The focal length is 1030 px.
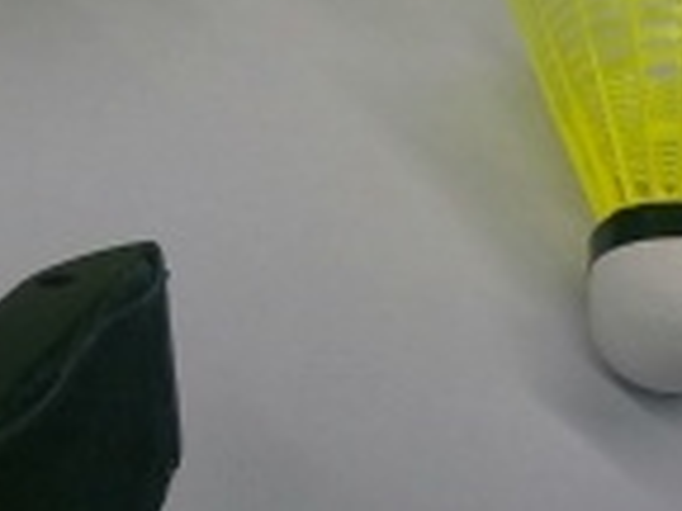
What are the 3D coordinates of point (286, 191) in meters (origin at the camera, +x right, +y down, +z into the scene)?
(-0.009, -0.011, 0.180)

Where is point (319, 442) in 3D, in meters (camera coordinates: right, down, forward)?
(-0.002, 0.026, 0.149)

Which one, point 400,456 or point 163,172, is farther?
point 163,172

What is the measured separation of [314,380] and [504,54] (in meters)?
0.088

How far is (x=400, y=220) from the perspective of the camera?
0.582 feet

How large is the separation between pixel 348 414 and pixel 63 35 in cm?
9.8

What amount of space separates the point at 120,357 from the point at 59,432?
0.011 meters

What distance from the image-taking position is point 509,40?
0.212 m

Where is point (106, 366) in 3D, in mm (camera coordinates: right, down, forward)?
(-17, 8, 83)

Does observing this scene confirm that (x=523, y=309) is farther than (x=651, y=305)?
Yes

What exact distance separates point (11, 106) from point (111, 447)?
0.394 feet

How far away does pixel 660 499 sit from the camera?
14.5 centimetres

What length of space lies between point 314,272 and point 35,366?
95 millimetres

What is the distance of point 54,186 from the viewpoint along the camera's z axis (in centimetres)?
17.8

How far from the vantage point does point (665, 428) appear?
0.153m

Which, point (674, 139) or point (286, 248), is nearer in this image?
point (674, 139)

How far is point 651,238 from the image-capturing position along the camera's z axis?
14.6cm

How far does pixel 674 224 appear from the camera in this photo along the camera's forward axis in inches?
5.72

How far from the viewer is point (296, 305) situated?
0.541 feet

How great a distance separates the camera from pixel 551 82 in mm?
172
